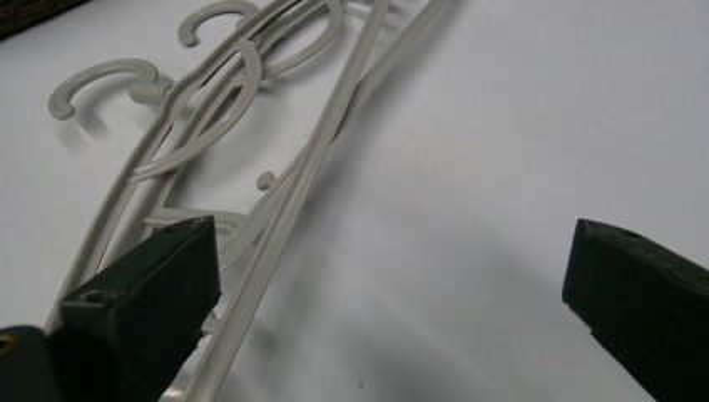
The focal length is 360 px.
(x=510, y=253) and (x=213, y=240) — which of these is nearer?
(x=213, y=240)

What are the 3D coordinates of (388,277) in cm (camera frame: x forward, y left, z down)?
(16.2, -1.5, 3.4)

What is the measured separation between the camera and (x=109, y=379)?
53 millimetres

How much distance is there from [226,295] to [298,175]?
63mm

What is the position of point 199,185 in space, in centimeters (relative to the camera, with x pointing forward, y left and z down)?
(19.9, 8.5, -0.9)

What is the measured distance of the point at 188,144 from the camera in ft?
0.614

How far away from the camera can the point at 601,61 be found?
0.233 m

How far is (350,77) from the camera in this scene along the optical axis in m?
0.202

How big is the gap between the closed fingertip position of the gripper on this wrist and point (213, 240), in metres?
0.053

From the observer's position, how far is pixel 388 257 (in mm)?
167

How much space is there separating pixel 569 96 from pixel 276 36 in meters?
0.198

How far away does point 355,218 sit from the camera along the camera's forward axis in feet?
0.589

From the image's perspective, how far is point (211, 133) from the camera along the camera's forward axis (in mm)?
192

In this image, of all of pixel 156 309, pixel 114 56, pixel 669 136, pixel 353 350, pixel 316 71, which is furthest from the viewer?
pixel 114 56

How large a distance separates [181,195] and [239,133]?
50mm

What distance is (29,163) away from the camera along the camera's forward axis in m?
0.218

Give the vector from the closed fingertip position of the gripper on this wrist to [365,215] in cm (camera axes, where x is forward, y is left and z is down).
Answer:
(6.8, 0.3, 0.1)

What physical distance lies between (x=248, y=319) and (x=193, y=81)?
15.5cm

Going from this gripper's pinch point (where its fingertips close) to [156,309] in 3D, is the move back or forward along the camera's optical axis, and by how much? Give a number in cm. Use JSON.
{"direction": "back", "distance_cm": 5.2}

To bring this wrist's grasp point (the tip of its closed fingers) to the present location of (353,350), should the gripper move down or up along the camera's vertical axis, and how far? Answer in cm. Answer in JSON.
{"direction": "down", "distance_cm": 5.4}

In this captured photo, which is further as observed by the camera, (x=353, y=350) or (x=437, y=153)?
(x=437, y=153)

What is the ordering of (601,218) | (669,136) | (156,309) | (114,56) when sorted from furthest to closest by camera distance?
(114,56) > (669,136) > (601,218) > (156,309)

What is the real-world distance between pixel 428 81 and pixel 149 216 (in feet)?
0.587

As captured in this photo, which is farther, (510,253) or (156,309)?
(510,253)

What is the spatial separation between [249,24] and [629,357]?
27.0 cm

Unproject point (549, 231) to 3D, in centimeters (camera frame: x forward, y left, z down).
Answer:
(16.8, -9.1, 1.5)

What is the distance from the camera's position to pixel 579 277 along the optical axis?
8.3 cm
